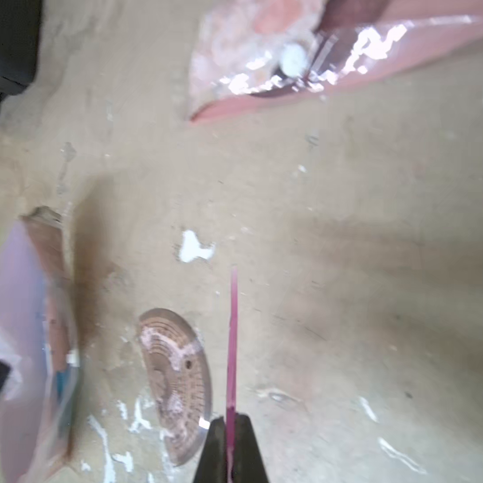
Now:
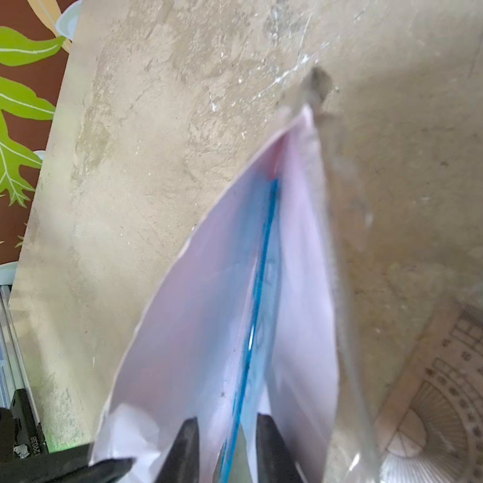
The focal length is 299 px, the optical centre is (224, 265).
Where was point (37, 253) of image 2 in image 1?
out of view
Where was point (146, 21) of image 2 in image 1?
[13, 195]
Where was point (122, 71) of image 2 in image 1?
[6, 225]
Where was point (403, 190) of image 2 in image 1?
[100, 248]
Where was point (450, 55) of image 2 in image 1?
[101, 195]
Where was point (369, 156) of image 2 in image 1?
[90, 238]
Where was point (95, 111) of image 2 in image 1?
out of view
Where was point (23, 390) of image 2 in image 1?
out of view
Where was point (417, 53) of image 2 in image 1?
[94, 196]
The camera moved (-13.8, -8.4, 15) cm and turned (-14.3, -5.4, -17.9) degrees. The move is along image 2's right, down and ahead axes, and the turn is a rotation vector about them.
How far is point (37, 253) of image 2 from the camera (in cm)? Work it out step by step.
Same point in image 1: out of view, so can't triangulate
Estimated depth ~ 40.8 cm
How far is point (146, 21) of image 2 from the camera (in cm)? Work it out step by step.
Same point in image 1: (13, 195)
Lens distortion: small, but non-square pixels can throw off triangulation
Estimated depth ~ 25.9 cm
